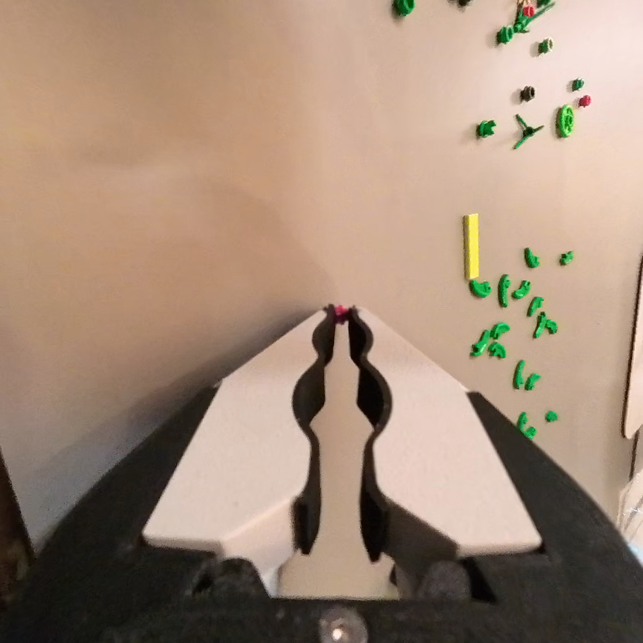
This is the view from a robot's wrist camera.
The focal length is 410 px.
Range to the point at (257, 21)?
About 0.129m
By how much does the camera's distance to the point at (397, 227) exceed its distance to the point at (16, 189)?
About 0.079m
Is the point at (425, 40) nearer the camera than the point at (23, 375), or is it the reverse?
The point at (23, 375)
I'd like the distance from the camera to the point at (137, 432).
About 0.118m
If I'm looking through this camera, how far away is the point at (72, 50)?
About 0.102m
